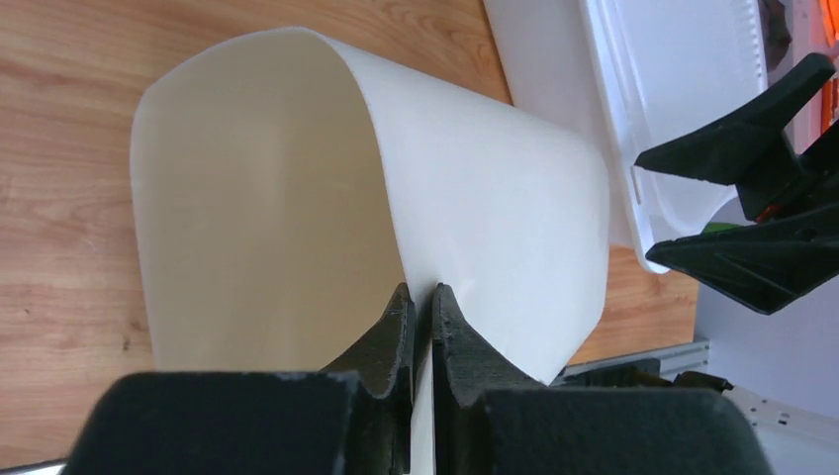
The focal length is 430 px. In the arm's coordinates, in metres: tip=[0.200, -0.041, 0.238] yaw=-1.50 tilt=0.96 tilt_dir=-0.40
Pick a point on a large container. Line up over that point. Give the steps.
Large container: pixel (495, 199)
Where the gripper would land: (263, 243)
Gap right in the picture ≈ 0.039 m
Gap up in the picture ≈ 0.033 m
Picture right, in the arm's axes = (cos(yaw), sin(yaw)) = (cos(-1.50), sin(-1.50)) = (0.071, -0.997)
Picture up, in the arm's axes = (-sin(yaw), cos(yaw)) = (0.997, 0.071)
Move = gap right × picture right + gap up × picture up = 0.039 × (0.071, -0.997) + 0.033 × (0.997, 0.071) = (0.036, -0.037) m
New position = tip + move = (0.200, -0.041) + (0.036, -0.037) = (0.236, -0.078) m
Distance to move = √(0.036² + (-0.037)²) = 0.052 m
Already lined up (within 0.02 m)? 0.052 ≥ 0.02, so no
